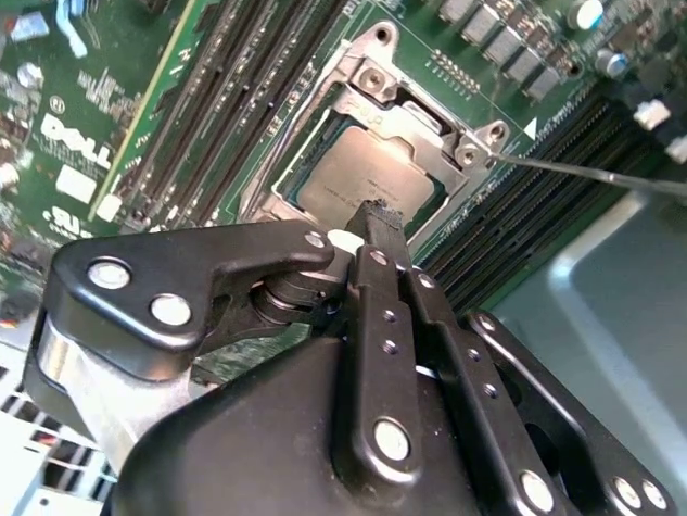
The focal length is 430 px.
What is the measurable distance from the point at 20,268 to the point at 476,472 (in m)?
0.21

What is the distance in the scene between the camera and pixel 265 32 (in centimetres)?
14.1

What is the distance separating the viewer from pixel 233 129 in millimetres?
158

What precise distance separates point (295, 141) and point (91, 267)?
0.10 m

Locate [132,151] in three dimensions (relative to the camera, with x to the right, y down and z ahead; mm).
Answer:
(-71, -36, 142)

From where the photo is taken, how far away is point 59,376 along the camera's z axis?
0.07m

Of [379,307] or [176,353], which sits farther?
[379,307]

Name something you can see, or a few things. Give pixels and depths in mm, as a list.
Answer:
- green circuit board (121, 88): 152 mm

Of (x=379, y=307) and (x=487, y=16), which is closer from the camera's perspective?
(x=379, y=307)

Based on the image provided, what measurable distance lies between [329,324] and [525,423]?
0.05 m

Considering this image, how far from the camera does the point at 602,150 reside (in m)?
0.17

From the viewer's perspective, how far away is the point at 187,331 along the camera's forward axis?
2.70 inches

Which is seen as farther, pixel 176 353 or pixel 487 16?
pixel 487 16

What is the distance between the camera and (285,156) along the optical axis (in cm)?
16.5

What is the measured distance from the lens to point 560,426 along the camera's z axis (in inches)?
3.77

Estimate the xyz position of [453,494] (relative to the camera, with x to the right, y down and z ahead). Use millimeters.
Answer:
(17, 38, 68)

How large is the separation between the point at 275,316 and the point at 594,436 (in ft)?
0.26

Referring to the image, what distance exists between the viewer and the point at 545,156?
0.17 meters
